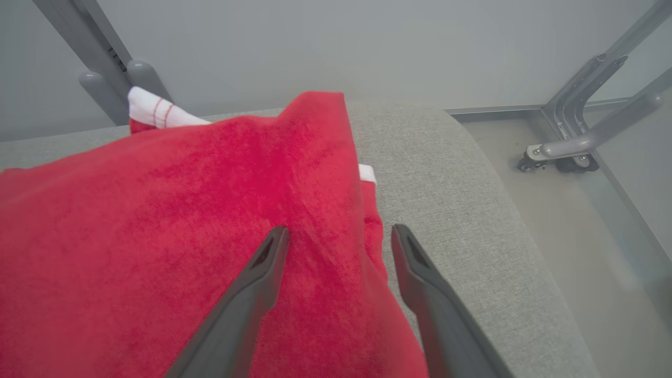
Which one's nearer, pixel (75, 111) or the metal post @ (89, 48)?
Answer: the metal post @ (89, 48)
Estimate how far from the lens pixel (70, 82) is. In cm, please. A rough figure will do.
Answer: 40 centimeters
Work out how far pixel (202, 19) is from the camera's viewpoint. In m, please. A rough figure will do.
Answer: 0.38 meters
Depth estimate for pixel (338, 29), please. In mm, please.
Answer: 443 millimeters
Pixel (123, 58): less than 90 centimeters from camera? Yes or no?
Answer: yes
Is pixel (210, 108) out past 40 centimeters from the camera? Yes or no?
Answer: yes
